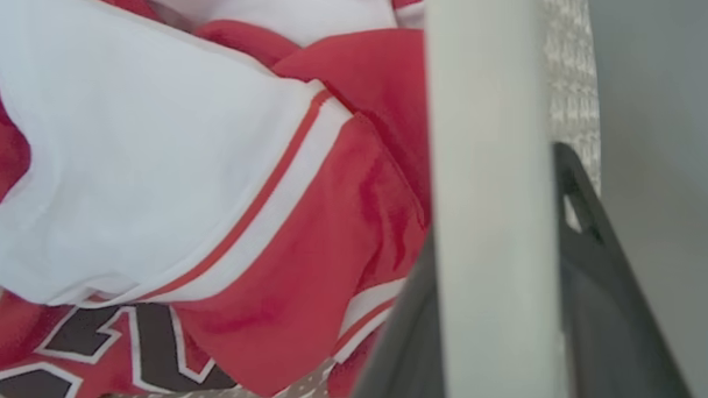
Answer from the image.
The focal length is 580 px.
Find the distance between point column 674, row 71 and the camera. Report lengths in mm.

About 188 mm.

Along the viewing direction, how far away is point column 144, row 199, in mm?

Around 220 mm.

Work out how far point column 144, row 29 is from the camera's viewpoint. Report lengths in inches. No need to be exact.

It's roughly 8 in from the lens.

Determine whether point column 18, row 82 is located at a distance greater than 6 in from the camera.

yes

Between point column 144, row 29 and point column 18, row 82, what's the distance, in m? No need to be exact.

approx 0.06 m

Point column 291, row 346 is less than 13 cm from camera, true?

no

